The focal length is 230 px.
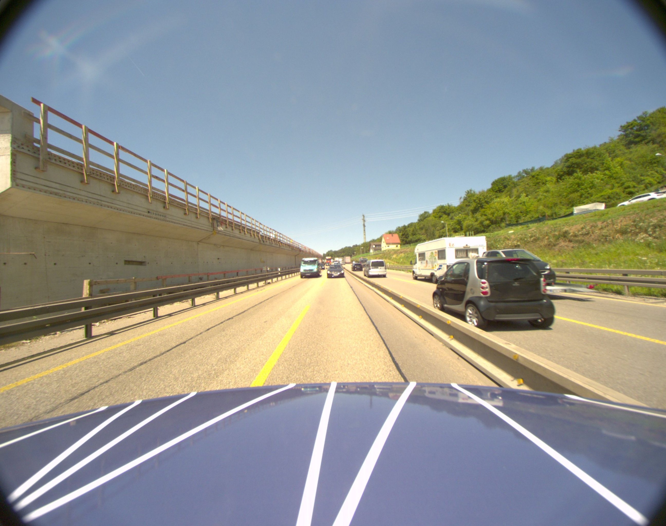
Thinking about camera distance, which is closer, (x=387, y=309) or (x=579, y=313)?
(x=579, y=313)

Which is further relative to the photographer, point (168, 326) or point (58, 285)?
point (58, 285)

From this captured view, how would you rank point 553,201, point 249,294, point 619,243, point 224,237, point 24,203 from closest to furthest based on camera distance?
point 24,203, point 249,294, point 224,237, point 619,243, point 553,201

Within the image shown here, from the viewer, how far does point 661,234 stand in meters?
20.1

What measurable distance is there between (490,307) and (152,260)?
1499 centimetres

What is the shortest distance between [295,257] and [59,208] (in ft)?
156

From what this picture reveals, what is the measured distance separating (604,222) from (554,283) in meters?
34.8

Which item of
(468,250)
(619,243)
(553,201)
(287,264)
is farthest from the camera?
(553,201)

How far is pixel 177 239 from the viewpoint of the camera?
14191mm

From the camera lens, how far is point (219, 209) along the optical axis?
17301 millimetres

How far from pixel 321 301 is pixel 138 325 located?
6.22 m

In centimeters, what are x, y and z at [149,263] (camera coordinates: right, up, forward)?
(-961, 8, 1218)

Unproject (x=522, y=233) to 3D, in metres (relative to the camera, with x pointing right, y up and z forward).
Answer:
(28.12, 4.74, 34.95)

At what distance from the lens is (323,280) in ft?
72.9

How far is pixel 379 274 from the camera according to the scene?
21250 millimetres

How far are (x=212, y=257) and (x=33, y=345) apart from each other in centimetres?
1489

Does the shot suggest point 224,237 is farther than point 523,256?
Yes

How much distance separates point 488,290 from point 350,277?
21.4m

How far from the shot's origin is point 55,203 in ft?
23.8

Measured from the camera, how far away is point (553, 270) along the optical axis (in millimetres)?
3532

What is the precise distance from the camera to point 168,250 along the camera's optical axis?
44.7 feet

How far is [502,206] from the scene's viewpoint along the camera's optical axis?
61254 mm

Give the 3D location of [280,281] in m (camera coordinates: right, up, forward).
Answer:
(-5.35, -1.56, 23.49)
